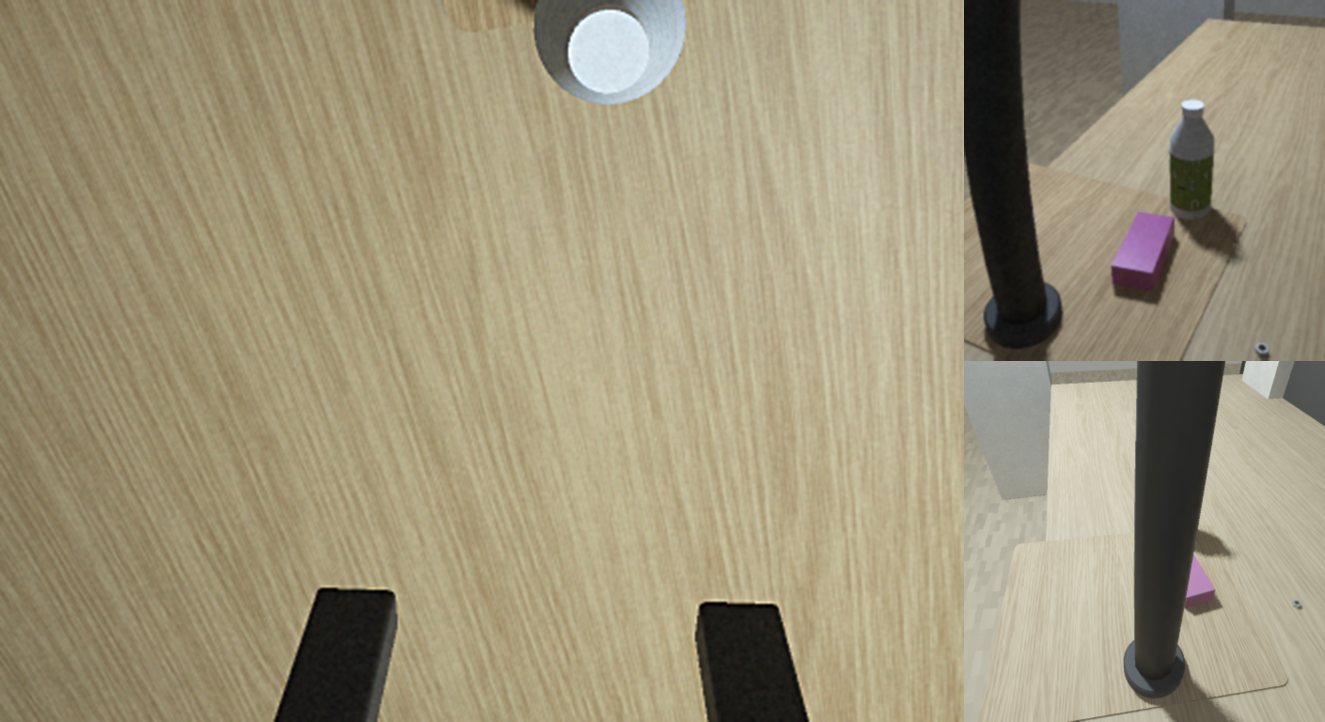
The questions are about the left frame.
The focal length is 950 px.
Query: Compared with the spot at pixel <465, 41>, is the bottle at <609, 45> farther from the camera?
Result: No.
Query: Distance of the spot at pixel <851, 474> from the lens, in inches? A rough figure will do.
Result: About 25 inches.
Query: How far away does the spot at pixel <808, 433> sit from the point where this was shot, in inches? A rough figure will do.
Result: About 24 inches.
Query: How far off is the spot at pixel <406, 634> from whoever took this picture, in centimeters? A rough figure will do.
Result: About 75 centimeters.
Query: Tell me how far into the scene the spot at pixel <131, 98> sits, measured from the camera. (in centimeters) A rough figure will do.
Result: About 57 centimeters.
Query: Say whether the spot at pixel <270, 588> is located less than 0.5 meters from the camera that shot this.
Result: No.
